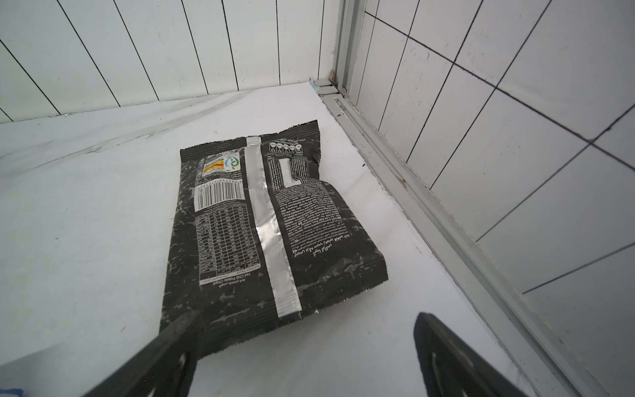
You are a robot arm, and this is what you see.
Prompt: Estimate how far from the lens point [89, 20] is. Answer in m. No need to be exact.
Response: I'd say 0.28 m.

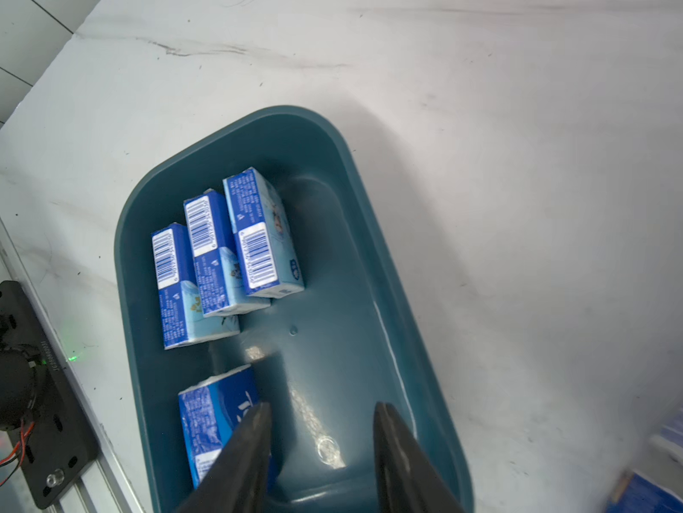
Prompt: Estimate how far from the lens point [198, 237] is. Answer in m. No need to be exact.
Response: I'd say 0.18 m.

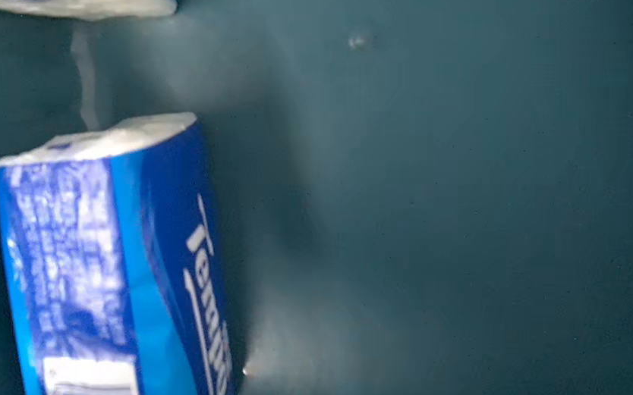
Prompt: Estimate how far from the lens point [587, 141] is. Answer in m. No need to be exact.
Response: I'd say 0.13 m.

